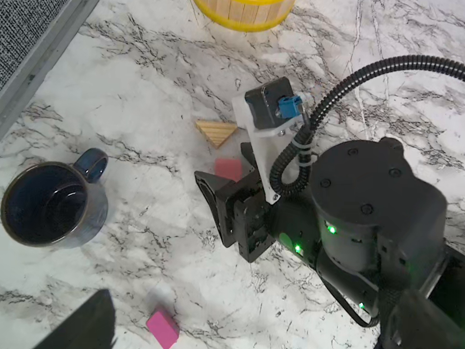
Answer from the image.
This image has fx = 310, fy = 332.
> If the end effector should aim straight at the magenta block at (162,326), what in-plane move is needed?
left 3.3 in, down 7.4 in
